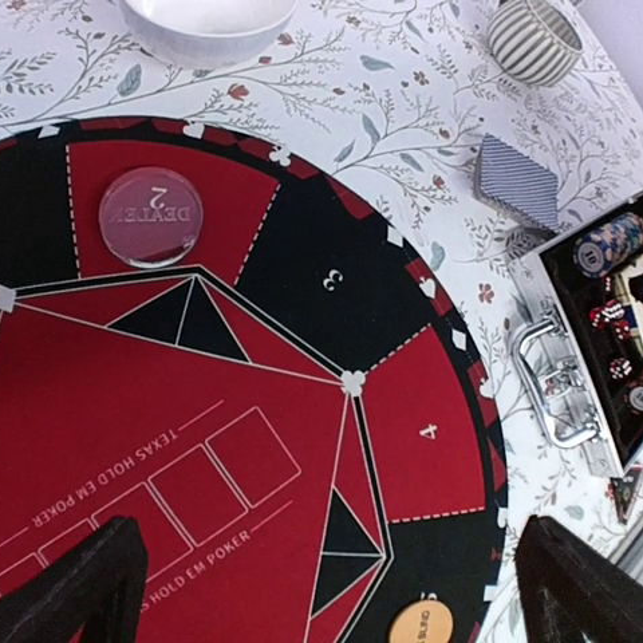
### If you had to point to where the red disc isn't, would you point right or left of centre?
Right.

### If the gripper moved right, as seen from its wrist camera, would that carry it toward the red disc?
No.

